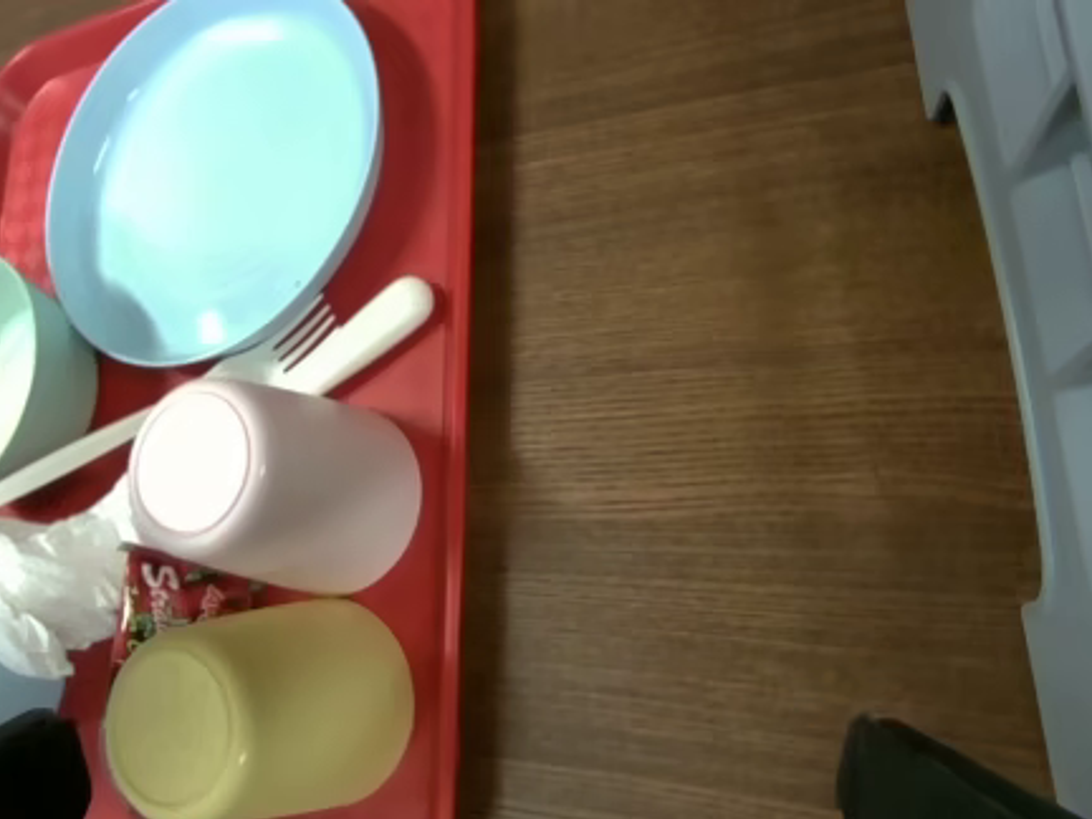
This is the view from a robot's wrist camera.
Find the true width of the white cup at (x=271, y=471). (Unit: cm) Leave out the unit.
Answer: 6.2
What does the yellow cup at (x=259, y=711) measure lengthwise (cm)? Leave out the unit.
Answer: 10.1
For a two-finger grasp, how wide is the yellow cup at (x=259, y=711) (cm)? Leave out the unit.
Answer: 6.0
